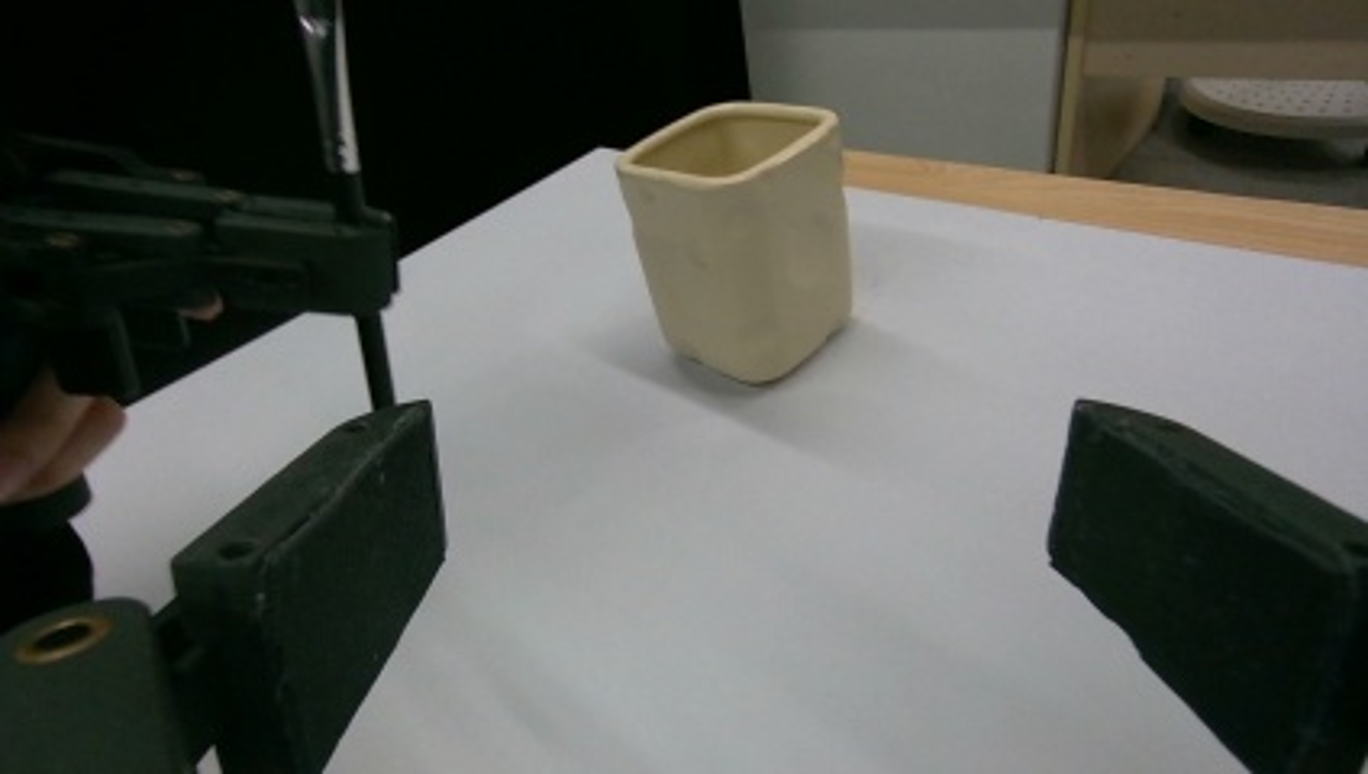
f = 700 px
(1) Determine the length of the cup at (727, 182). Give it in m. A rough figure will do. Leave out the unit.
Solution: 0.13
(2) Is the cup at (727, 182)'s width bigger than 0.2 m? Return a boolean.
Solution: False
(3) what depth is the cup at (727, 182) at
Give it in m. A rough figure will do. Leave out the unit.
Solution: 0.27
